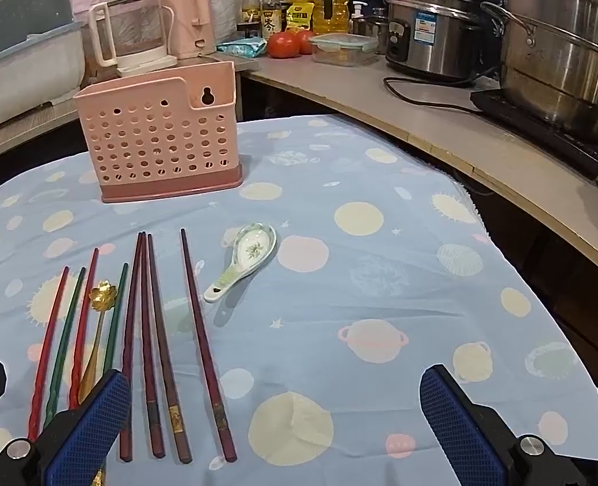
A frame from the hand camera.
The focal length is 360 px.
What is the true 3D distance from the surface at [411, 369] to the surface at [42, 442] in centimetres? Number only.
23.5
Of the surface at [42, 442] and the surface at [128, 67], which has the smaller depth?
surface at [42, 442]
Where along the depth axis is the surface at [147, 31], counting from the camera in centimetres? Number only.
86.8
i need the depth for the surface at [445, 281]
Report lengths in centimetres. Number only.
30.9
Determine the distance from the surface at [147, 31] to the surface at [128, 67]. Report lengths in centimetres. Number only.
27.1
